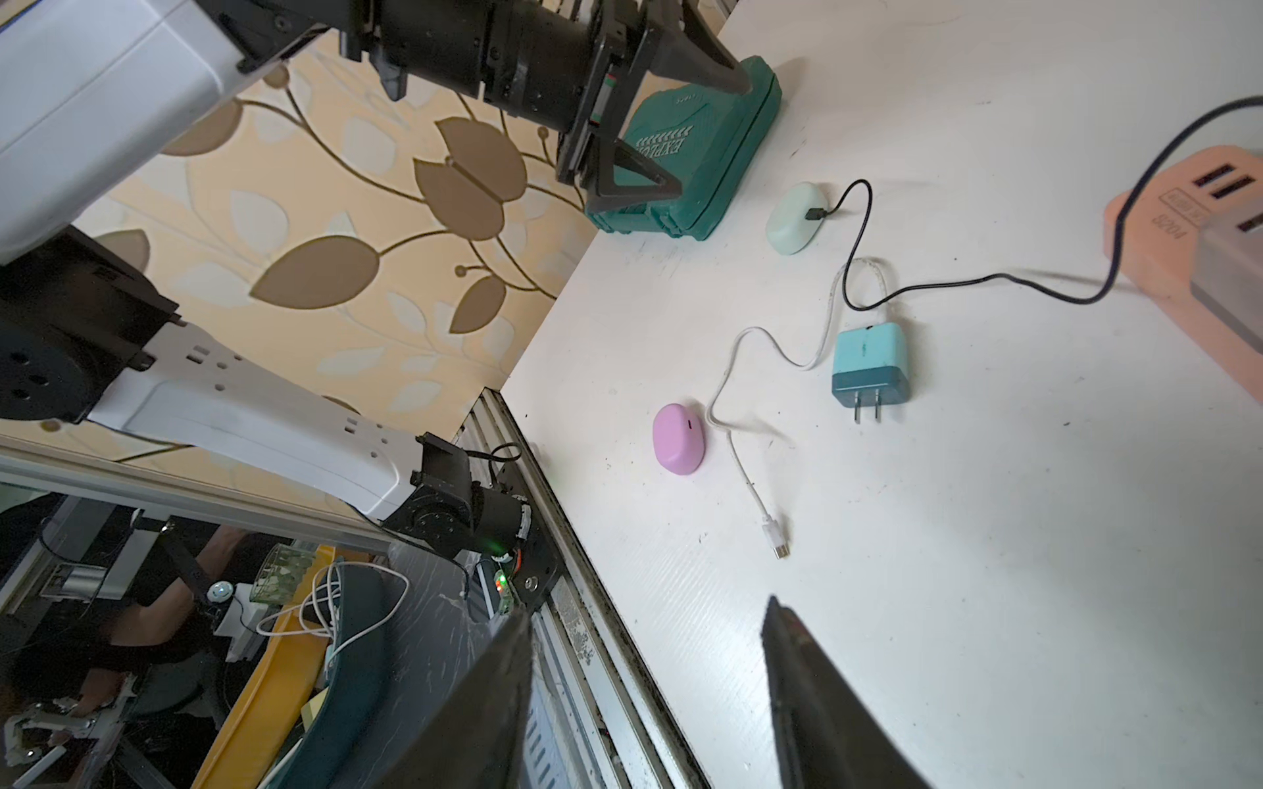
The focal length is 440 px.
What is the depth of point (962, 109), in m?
0.33
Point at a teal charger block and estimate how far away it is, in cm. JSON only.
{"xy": [870, 352], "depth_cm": 28.0}
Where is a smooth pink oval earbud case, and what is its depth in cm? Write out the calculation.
Position in the image: (677, 429)
Edge pixels: (674, 403), (683, 474)
Span in pixels = √((683 − 674)² + (474 − 403)²) = 72 px
Actual span ≈ 5.7 cm
Depth = focal length × actual span ÷ span in pixels = 440 × 5.7 ÷ 72 = 34.8 cm
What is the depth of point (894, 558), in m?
0.25
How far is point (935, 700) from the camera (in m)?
0.22
